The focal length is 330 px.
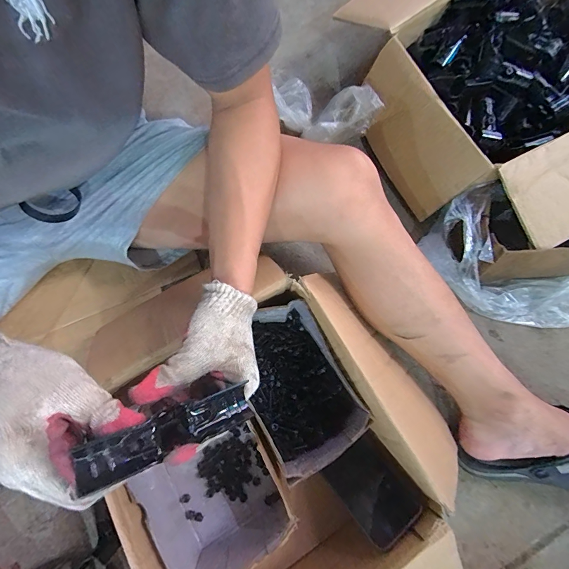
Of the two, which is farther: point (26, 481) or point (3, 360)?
point (3, 360)

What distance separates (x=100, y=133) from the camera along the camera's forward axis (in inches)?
12.83

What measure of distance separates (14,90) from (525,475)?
0.677 metres

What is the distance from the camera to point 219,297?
31.0cm

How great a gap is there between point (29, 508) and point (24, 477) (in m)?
0.362

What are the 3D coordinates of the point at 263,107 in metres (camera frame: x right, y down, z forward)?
(-0.022, -0.185, 0.340)

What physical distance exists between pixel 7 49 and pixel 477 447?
62.6 cm

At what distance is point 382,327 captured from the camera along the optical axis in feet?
1.440

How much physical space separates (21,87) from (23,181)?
0.113 m

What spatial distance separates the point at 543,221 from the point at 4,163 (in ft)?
2.208

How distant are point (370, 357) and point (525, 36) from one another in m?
0.589

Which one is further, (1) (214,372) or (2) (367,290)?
(2) (367,290)

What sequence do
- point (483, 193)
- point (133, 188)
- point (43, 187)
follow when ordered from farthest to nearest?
point (483, 193), point (133, 188), point (43, 187)

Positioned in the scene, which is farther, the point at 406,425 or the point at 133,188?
the point at 133,188

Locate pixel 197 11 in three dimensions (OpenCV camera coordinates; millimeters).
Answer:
(-63, -199, 237)

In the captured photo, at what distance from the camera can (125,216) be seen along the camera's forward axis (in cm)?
42.2

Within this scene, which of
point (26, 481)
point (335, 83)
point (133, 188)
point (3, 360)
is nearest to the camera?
point (26, 481)

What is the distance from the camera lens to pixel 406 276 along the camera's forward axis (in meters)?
0.409

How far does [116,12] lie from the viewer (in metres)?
0.219

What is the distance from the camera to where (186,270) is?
541mm

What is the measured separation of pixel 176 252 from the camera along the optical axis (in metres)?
0.526

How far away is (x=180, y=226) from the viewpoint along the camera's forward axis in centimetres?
43.2

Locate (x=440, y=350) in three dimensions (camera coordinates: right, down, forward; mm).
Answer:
(200, 85, 418)
